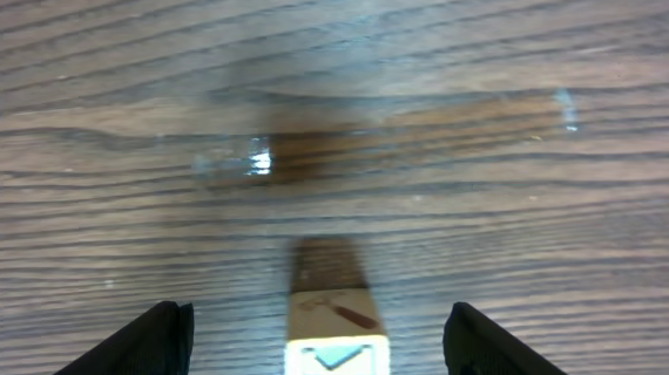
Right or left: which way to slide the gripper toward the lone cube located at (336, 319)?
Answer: right
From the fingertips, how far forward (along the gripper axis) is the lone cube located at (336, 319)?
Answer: 0.8 inches
